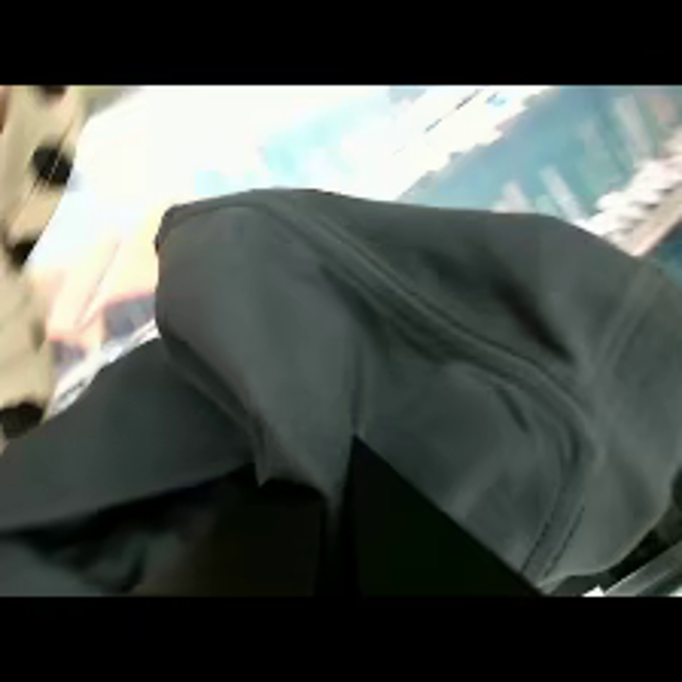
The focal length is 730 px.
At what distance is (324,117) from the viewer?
16.97 inches

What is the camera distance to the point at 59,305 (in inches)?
15.35

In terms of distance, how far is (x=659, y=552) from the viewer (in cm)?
44.1

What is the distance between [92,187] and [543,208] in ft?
0.88

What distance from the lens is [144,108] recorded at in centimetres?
41.3

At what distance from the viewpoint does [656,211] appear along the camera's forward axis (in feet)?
1.51

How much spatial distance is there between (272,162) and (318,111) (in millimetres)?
43

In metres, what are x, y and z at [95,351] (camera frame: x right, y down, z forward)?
(-0.119, 0.000, 0.393)

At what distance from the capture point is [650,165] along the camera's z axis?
0.47 metres

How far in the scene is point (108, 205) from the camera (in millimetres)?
401

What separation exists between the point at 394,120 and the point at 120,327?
0.20m

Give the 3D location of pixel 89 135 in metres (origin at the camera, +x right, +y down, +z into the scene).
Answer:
(-0.126, -0.120, 0.405)

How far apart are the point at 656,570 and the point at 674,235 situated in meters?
0.21

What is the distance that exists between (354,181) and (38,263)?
183mm

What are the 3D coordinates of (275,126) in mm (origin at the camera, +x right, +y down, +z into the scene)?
(-25, -132, 425)

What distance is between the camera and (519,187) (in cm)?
44.7

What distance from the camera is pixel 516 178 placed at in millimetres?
447

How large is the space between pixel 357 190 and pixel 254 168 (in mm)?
61
